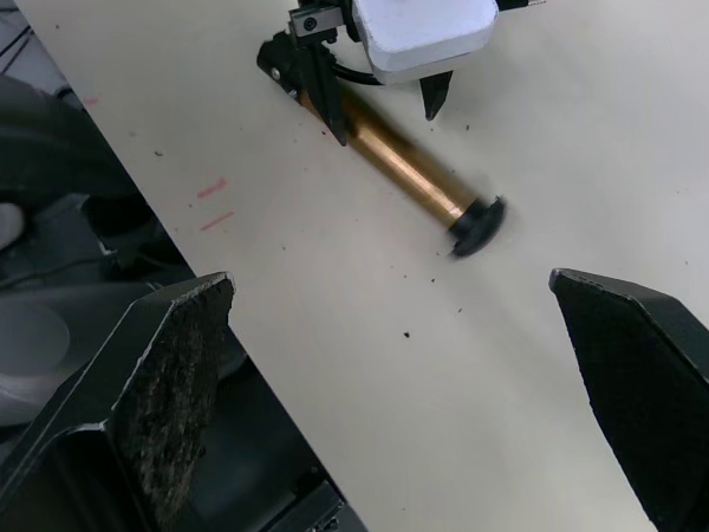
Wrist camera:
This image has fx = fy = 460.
Question: Please tell me the depth of the spot at <281, 513> as seen from the camera. [cm]
Answer: 77.6

Question: What's the extra depth of the spot at <75, 354> beyond the spot at <485, 261>, in cm?
Answer: 4.4

Question: What's the depth to the spot at <356, 86>, in cm?
Answer: 30.1

Question: distance from camera to the spot at <360, 155>, in cm?
Answer: 29.0

Question: Camera distance of the spot at <443, 480>, in cm?
Answer: 26.3

Question: What is the distance between the camera and the spot at <151, 96>, in cm?
Answer: 28.6

